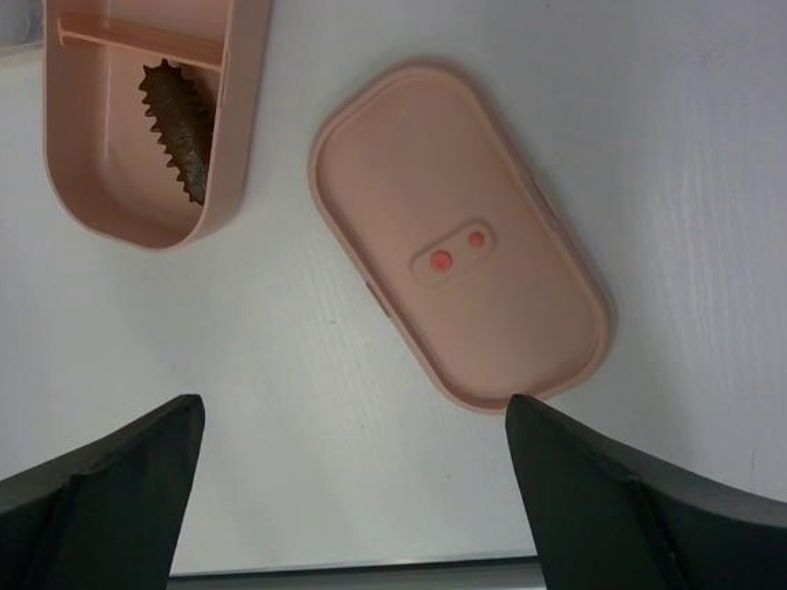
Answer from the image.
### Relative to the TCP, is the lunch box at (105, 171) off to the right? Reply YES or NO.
NO

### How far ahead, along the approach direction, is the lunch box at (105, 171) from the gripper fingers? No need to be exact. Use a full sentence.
The axial distance from the jaws to the lunch box at (105, 171) is 20 centimetres.

